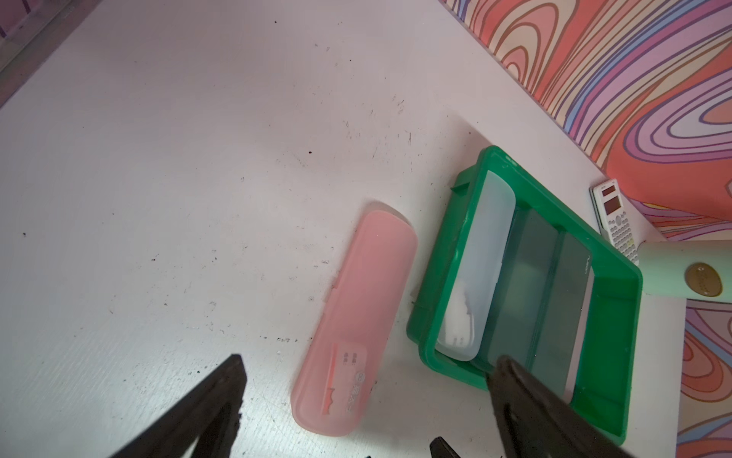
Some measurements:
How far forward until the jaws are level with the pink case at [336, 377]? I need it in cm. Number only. 11.0
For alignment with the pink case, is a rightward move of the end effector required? no
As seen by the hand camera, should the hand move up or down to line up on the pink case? down
